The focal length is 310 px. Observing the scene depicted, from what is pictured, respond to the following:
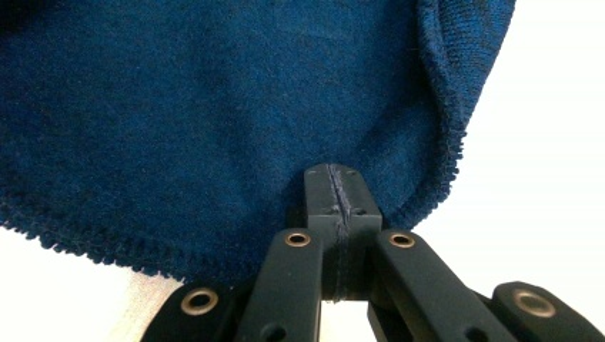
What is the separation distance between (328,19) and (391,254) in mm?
94

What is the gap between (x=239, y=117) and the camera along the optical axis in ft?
0.349

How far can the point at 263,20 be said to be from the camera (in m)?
0.112

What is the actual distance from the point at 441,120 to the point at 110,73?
11.5 cm

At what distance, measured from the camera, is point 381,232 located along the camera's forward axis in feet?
0.248

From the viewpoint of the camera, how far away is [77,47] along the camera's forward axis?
9.4cm

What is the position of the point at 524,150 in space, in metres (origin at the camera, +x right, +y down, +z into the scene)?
(0.099, -0.009, 0.137)

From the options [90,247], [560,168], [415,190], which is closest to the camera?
[90,247]

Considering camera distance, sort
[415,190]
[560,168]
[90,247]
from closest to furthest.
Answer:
[90,247]
[415,190]
[560,168]

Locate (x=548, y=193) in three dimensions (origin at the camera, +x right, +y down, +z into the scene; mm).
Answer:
(108, 10, 135)

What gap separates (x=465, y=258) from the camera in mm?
122

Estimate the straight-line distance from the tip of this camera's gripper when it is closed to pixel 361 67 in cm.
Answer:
5.2

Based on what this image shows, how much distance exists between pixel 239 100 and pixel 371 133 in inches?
2.04

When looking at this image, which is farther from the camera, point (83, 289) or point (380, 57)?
point (380, 57)

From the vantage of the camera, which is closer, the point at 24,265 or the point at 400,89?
the point at 24,265

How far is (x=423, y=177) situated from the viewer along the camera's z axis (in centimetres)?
11.2

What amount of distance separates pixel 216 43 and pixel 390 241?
3.34 inches

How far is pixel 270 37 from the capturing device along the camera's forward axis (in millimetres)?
112

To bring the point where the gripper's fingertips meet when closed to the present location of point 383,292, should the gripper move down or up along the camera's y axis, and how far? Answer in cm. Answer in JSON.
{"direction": "down", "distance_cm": 2.1}

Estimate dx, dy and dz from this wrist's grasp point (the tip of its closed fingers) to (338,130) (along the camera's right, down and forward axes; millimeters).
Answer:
(4, -23, 5)

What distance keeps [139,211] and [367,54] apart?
10.2cm

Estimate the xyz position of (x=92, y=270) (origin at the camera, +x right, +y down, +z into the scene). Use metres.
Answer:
(-0.058, 0.027, 0.085)

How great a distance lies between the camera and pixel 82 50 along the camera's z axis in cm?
9.4

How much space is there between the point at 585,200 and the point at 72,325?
207 millimetres

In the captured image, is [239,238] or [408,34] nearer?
[239,238]

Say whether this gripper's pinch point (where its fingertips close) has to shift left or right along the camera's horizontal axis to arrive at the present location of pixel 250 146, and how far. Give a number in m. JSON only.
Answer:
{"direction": "left", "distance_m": 0.028}

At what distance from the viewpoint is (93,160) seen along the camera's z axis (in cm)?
9.4
